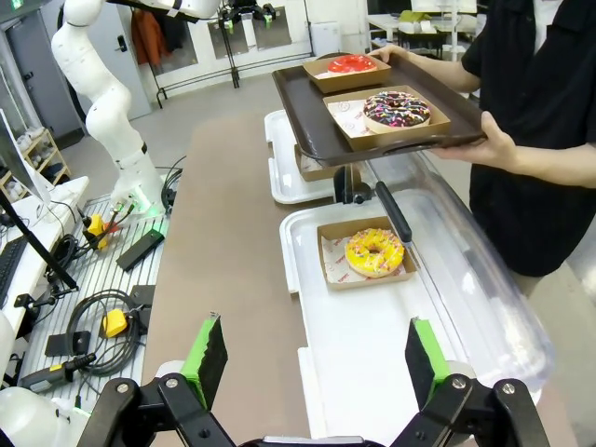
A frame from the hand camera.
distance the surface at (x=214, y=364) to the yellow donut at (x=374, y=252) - 0.44m
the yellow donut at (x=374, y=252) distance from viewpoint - 0.54m
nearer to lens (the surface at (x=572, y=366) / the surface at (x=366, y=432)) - the surface at (x=366, y=432)
